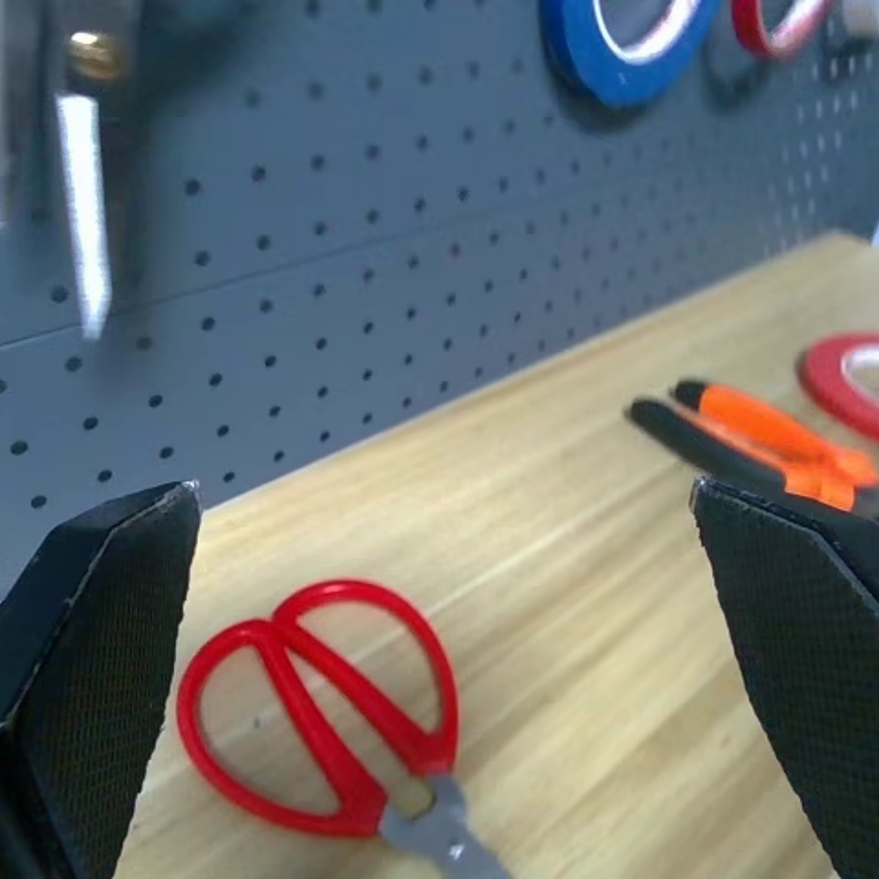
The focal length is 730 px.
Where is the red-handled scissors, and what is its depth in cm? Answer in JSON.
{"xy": [438, 834], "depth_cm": 21.8}
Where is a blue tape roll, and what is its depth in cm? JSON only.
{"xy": [592, 46], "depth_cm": 32.1}
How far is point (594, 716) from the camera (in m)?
0.262
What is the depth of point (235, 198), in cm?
26.4
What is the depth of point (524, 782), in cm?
24.3
